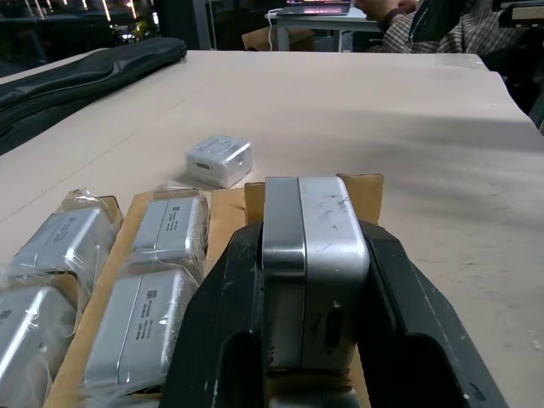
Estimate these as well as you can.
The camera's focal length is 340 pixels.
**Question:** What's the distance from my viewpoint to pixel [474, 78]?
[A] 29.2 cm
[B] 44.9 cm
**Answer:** [B] 44.9 cm

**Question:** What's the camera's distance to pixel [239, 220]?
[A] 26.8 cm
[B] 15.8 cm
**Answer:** [B] 15.8 cm

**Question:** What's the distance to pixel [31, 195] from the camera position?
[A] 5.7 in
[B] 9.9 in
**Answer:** [B] 9.9 in

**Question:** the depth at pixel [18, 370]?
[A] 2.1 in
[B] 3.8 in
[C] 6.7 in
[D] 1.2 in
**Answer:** [B] 3.8 in

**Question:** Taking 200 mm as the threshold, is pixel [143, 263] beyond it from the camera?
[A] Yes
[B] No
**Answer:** [B] No

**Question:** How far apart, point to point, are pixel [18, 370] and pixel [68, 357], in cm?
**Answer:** 1.3 cm

